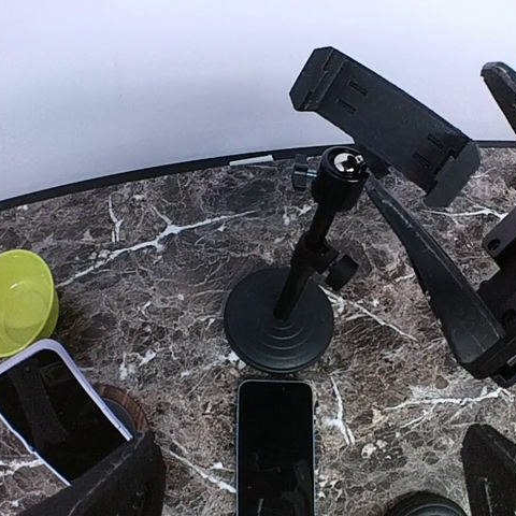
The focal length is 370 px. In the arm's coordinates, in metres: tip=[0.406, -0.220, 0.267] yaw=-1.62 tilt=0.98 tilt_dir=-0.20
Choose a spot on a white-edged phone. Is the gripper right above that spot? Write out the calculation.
White-edged phone: at (38, 391)
Spot straight below the gripper: (259, 457)
Gap right in the image ≈ -0.165 m
Gap up in the image ≈ 0.024 m
Image right, in the arm's axes = (cos(yaw), sin(yaw)) = (cos(-1.62), sin(-1.62)) = (-0.049, -0.999)
Image up, in the arm's axes = (-sin(yaw), cos(yaw)) = (0.999, -0.049)
Move = gap right × image right + gap up × image up = -0.165 × (-0.049, -0.999) + 0.024 × (0.999, -0.049) = (0.032, 0.164) m
Target = tip + move = (0.406, -0.220) + (0.032, 0.164) = (0.438, -0.056) m
Distance to move = √(0.032² + 0.164²) = 0.167 m
Lined up (within 0.02 m)? 0.167 ≥ 0.02, so no
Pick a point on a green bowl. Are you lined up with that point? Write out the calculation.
Green bowl: at (13, 290)
Spot straight below the gripper: (259, 457)
Gap right in the image ≈ -0.280 m
Gap up in the image ≈ 0.133 m
Image right, in the arm's axes = (cos(yaw), sin(yaw)) = (cos(-1.62), sin(-1.62)) = (-0.049, -0.999)
Image up, in the arm's axes = (-sin(yaw), cos(yaw)) = (0.999, -0.049)
Move = gap right × image right + gap up × image up = -0.280 × (-0.049, -0.999) + 0.133 × (0.999, -0.049) = (0.147, 0.273) m
Target = tip + move = (0.406, -0.220) + (0.147, 0.273) = (0.553, 0.053) m
Distance to move = √(0.147² + 0.273²) = 0.310 m
Lined up (within 0.02 m)? 0.310 ≥ 0.02, so no
